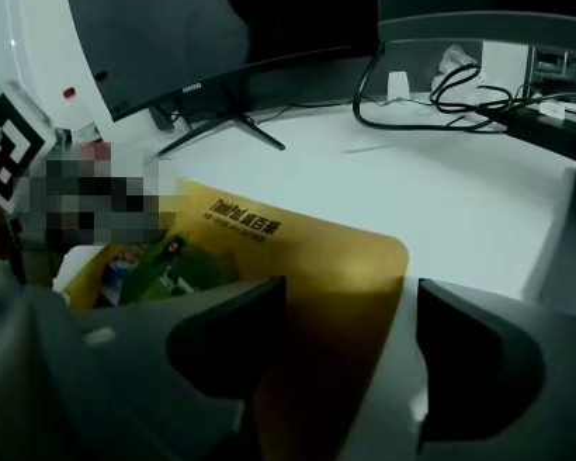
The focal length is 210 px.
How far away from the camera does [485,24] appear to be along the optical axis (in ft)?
0.138

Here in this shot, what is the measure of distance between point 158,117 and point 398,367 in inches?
27.58

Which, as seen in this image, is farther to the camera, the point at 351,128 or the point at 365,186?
the point at 351,128

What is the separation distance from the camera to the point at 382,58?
242 millimetres

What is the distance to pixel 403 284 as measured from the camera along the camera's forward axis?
0.107m

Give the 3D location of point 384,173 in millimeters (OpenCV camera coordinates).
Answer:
(86, -50, 174)

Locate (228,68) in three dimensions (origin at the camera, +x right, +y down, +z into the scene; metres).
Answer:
(-0.102, -0.227, 0.261)

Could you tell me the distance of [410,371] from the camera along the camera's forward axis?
8.2 cm

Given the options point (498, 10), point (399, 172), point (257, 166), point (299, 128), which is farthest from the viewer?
point (299, 128)

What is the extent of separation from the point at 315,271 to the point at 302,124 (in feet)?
0.900

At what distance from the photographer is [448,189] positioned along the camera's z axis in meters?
0.135

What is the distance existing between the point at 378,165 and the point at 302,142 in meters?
0.123

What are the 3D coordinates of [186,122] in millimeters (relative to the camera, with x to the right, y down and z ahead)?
(-272, -254, 497)

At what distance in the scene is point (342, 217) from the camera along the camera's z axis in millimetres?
155

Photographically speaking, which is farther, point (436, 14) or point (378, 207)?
point (378, 207)

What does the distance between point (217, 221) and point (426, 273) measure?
0.170m

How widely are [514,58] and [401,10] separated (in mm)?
486

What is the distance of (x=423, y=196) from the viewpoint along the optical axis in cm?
14.1

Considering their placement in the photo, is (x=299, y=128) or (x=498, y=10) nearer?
(x=498, y=10)

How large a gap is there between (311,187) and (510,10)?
0.193 meters

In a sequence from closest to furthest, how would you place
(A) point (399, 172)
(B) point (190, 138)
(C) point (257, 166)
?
(A) point (399, 172)
(C) point (257, 166)
(B) point (190, 138)

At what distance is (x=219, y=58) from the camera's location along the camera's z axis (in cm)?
25.2

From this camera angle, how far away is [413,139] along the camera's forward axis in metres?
0.199
